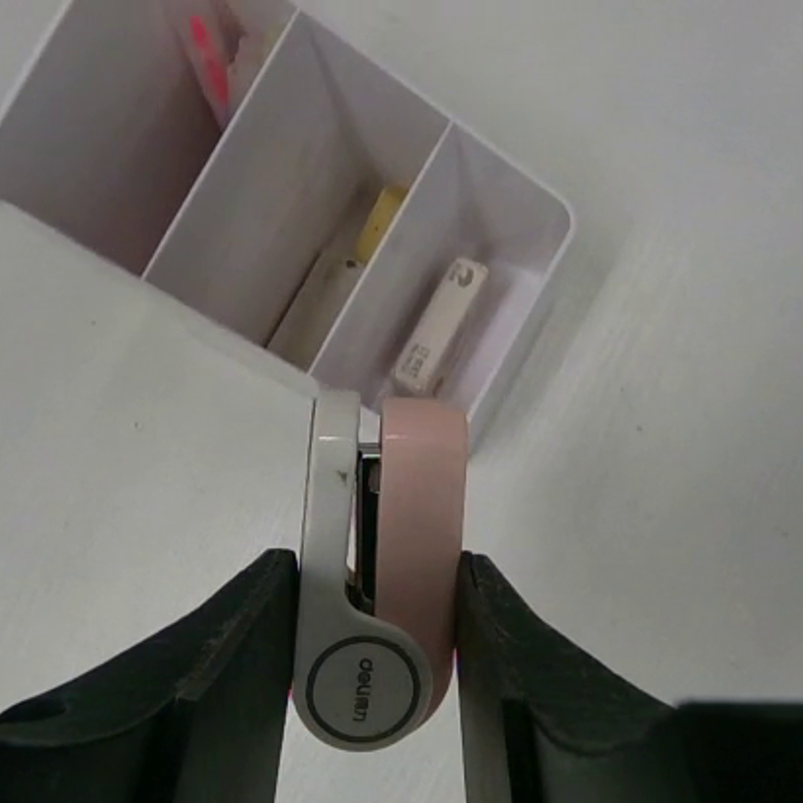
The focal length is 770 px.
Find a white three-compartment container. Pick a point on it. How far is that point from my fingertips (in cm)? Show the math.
Where the fingertips would meet: at (373, 569), depth ≈ 14.9 cm
White three-compartment container: at (106, 147), depth ≈ 24.2 cm
Ahead = object depth - fingertip depth = 24.2 - 14.9 = 9.3 cm
Right of the fingertips ≈ -8.8 cm
Down from the fingertips ≈ -12.3 cm
Total distance = √(ahead² + right² + down²) = √(9.3² + (-8.8)² + (-12.3)²) = 17.8 cm
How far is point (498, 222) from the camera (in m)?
0.287
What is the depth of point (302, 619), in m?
0.132
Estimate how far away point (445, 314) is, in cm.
28.9
